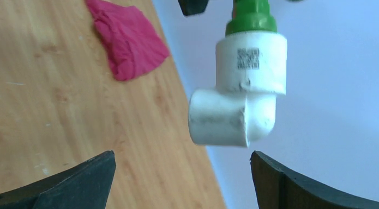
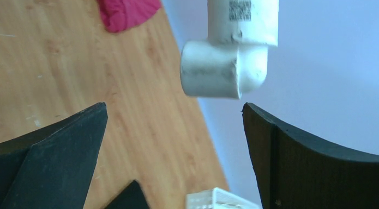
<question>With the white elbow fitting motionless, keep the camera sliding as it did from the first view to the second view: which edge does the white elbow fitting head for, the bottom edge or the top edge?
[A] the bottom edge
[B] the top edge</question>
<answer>[B]</answer>
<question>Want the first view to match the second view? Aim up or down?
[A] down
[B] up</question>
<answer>[A]</answer>
